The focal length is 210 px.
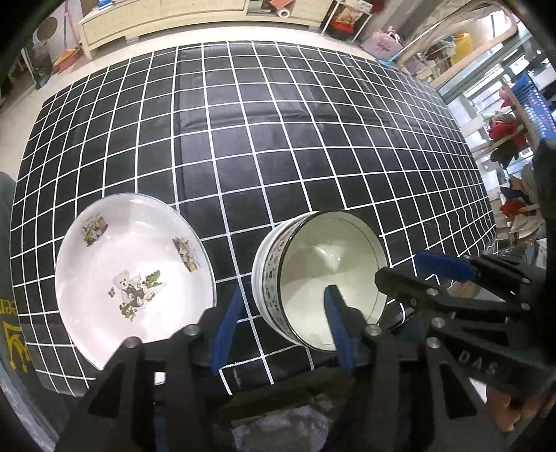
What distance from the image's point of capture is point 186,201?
0.668 ft

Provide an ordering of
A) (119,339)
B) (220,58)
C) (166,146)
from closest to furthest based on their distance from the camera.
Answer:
1. (119,339)
2. (166,146)
3. (220,58)

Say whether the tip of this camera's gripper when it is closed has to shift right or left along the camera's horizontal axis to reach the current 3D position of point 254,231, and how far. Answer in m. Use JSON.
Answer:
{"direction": "left", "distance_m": 0.027}

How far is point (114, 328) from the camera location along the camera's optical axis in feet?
0.50

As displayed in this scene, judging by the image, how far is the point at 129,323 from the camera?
160 mm

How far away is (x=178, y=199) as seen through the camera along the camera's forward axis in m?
0.20

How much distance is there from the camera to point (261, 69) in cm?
26.7

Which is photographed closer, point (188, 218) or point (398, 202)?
point (188, 218)

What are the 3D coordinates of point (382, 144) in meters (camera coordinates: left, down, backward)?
(-0.163, -0.146, -0.297)

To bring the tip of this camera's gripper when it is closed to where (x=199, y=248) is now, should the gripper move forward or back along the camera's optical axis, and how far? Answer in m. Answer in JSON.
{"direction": "forward", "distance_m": 0.045}

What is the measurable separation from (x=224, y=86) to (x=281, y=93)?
8.4cm

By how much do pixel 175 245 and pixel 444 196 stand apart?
0.45 m

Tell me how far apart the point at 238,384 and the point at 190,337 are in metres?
0.16

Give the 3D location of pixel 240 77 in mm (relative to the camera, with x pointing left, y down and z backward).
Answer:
(62, -237, -254)

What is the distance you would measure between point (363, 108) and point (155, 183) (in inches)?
13.49

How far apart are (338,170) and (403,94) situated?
0.36 m

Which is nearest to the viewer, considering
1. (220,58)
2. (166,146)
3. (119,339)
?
(119,339)

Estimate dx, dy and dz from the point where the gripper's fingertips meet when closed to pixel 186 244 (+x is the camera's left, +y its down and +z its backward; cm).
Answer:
(8.7, -2.5, -5.1)

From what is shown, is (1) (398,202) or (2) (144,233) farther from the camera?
(1) (398,202)

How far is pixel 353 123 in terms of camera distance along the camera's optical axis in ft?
0.94

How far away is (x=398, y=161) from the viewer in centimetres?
30.0

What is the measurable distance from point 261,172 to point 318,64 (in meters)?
0.28

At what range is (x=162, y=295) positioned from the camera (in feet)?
0.58

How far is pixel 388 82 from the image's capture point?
364 millimetres

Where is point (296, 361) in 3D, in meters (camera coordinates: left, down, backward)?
(-0.016, 0.137, -0.201)

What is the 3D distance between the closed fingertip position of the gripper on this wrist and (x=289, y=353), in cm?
11.6

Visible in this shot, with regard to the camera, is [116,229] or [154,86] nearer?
[116,229]
